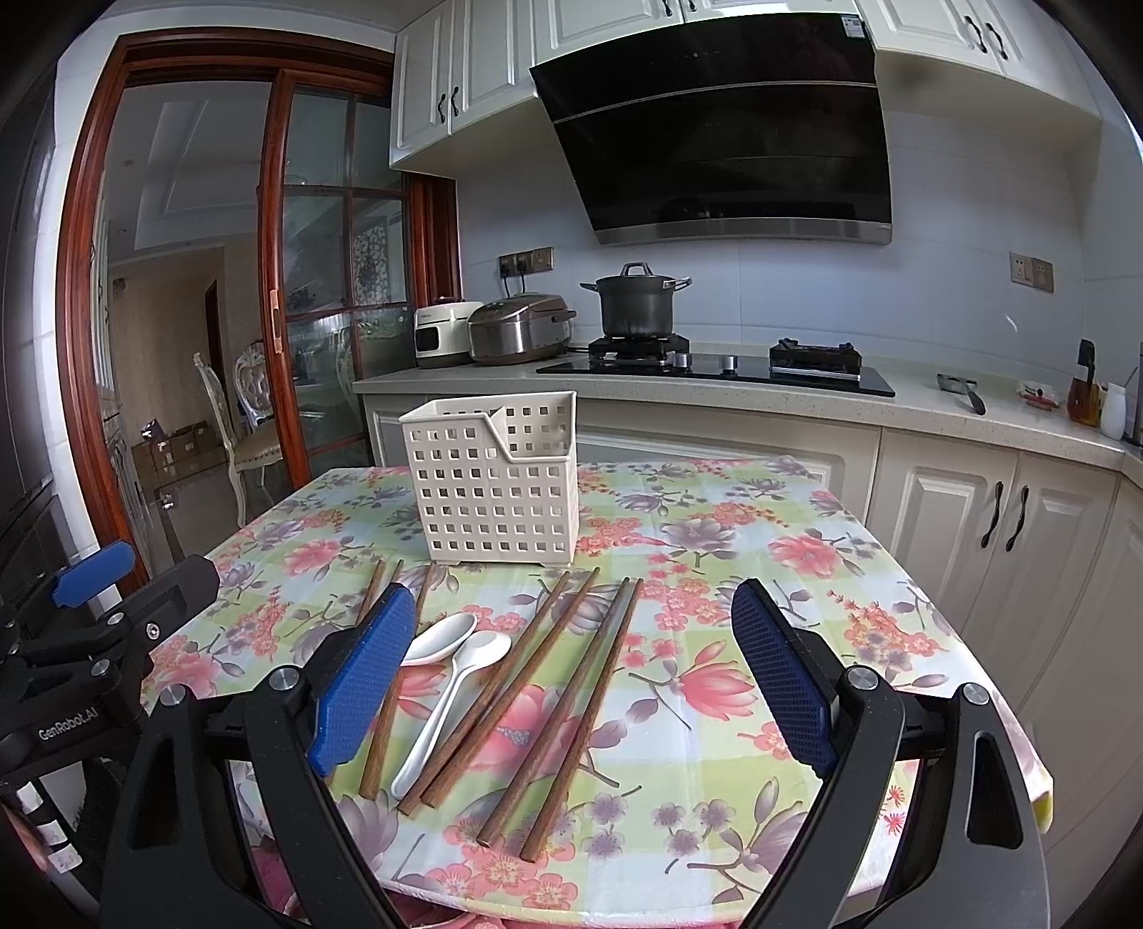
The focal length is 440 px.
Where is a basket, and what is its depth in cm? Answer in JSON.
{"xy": [490, 462], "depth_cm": 36.9}
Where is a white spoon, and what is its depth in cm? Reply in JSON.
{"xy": [486, 647], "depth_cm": 27.9}
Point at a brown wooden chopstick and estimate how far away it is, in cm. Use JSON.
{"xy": [482, 730], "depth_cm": 22.5}
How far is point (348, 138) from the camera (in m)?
1.23
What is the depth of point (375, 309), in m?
1.59
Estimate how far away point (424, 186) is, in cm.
155.6
